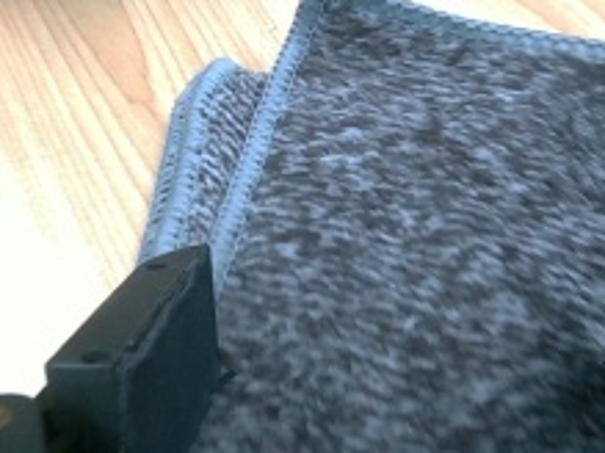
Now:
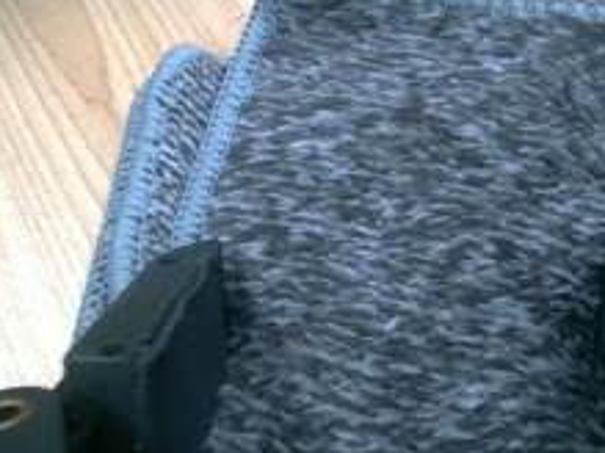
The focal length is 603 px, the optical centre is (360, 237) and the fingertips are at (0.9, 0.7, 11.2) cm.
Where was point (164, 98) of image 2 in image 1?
[205, 109]
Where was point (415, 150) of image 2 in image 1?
[434, 168]
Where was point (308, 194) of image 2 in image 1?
[336, 204]
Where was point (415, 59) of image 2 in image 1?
[435, 86]
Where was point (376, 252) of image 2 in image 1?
[396, 257]
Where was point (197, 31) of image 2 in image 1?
[232, 40]
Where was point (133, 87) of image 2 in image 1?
[174, 91]
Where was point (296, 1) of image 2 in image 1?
[329, 27]
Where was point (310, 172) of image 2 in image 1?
[339, 184]
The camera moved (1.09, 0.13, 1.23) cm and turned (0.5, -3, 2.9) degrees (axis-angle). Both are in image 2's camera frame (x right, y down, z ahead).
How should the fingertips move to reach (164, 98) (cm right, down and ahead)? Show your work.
Same point in image 1: (205, 109)
Lens distortion: small
Corrected for the turn = (205, 109) rotated by (-0.5, 3, -2.9) degrees = (232, 123)
Parallax in x = 232 - 164 = 68 px
Pixels from centre = 232 - 360 = -128 px
Depth = (focal length * move right - pixels from centre * move ahead) / parallax = (603 * 1.09 - (-128) * 1.23) / 68 = (657.27 - (-157.44)) / 68 = 814.71 / 68 = 12.0 cm
Right of the camera = (x - centre x) * depth / focal length = (164 - 360) * 12.0 / 603 = -3.9 cm
Down from the camera = (y - centre y) * depth / focal length = (98 - 237) * 12.0 / 603 = -2.8 cm
From the fingertips = (right, down, depth) - fingertips = (-3.9, -2.8, 12.0) - (0.9, 0.7, 11.2) = (-4.8, -3.5, 0.8) cm
Would closing now pinch that exact spot? no
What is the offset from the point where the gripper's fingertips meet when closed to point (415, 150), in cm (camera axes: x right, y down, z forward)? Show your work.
Same point in image 1: (434, 168)
Lens distortion: small
Corrected for the turn = (434, 168) rotated by (-0.5, 3, -2.9) degrees = (463, 168)
Parallax in x = 463 - 415 = 48 px
Pixels from centre = 463 - 360 = 103 px
Depth = (focal length * move right - pixels from centre * move ahead) / parallax = (603 * 1.09 - 103 * 1.23) / 48 = (657.27 - 126.69) / 48 = 530.58 / 48 = 11.1 cm
Right of the camera = (x - centre x) * depth / focal length = (415 - 360) * 11.1 / 603 = 1.0 cm
Down from the camera = (y - centre y) * depth / focal length = (150 - 237) * 11.1 / 603 = -1.6 cm
From the fingertips = (right, down, depth) - fingertips = (1.0, -1.6, 11.1) - (0.9, 0.7, 11.2) = (0.1, -2.3, -0.1) cm
Would closing now pinch that exact spot? no
